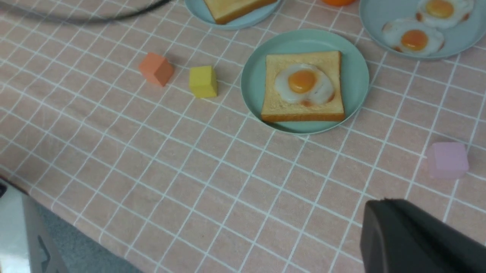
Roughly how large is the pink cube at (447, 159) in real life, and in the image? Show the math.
True size ≈ 4.5 cm
Edges: (447, 142), (447, 179)
Size in the image = 179 − 142 = 37 px
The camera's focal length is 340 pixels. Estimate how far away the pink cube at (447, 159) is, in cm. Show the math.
Distance from the camera = focal length × true size / size in the image = 340 × 4.5 / 37 = 41.4 cm
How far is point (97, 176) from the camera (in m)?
0.513
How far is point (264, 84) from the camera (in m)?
0.533
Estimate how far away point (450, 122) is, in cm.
46.3
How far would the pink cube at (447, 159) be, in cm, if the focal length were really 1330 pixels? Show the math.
Distance from the camera = focal length × true size / size in the image = 1330 × 4.5 / 37 = 161.8 cm
